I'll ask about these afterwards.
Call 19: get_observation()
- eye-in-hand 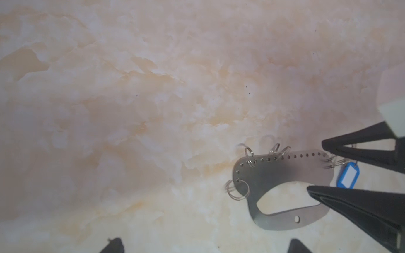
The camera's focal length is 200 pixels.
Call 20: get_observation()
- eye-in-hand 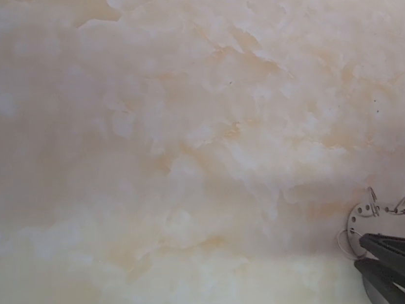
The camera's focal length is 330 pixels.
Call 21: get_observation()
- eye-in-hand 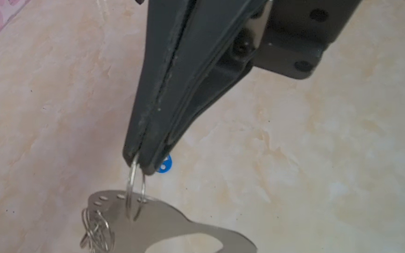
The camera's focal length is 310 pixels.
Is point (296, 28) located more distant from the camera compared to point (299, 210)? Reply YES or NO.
NO
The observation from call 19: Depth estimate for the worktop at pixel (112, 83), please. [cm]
21.5 cm.
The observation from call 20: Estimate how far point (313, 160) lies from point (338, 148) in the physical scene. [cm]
Roughly 2.8 cm in a straight line.
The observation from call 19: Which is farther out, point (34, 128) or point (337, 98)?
Point (337, 98), by depth.
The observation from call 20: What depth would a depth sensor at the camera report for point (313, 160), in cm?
It's 25.0 cm away.
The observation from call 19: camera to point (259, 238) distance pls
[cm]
Roughly 21.3 cm.
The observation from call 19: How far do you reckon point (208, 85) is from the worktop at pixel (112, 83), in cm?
Approximately 10.9 cm.
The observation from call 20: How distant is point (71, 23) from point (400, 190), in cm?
Just about 28.2 cm.
